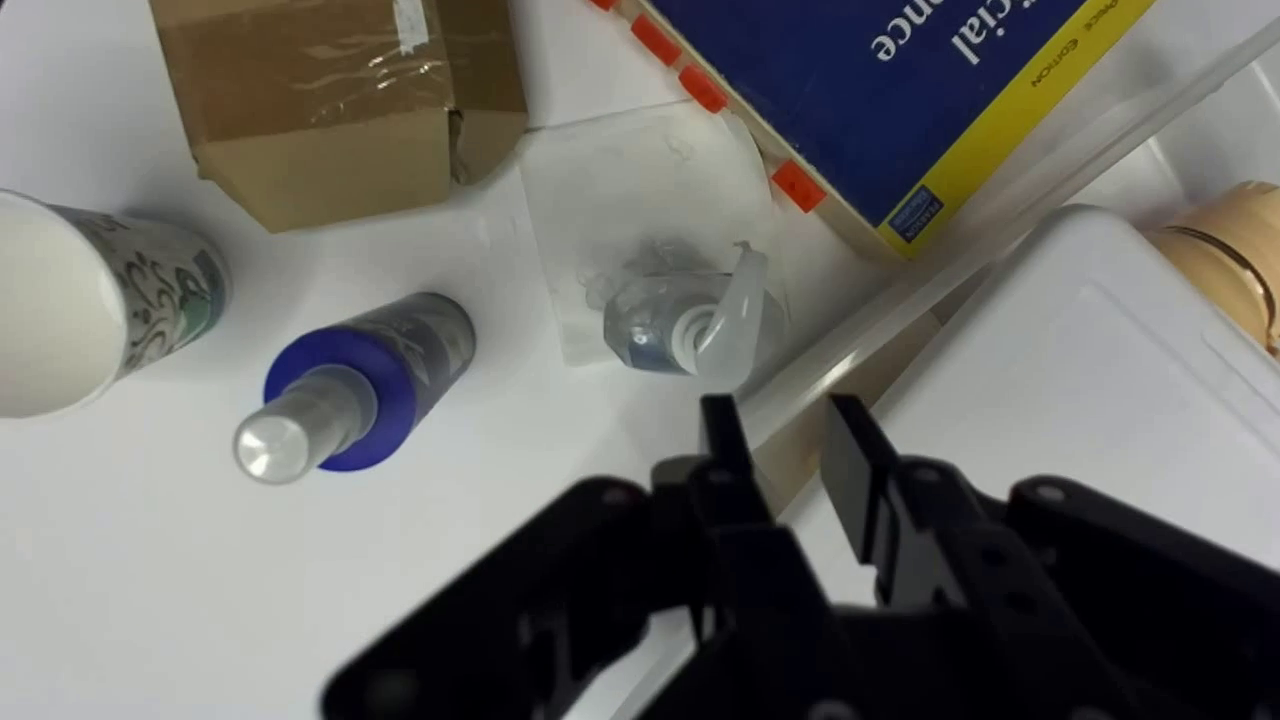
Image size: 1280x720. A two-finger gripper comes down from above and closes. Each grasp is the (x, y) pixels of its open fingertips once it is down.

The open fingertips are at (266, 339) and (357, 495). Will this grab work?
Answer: Yes

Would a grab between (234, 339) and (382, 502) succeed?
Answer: Yes

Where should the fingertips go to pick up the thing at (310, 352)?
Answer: [[259, 353], [369, 482]]

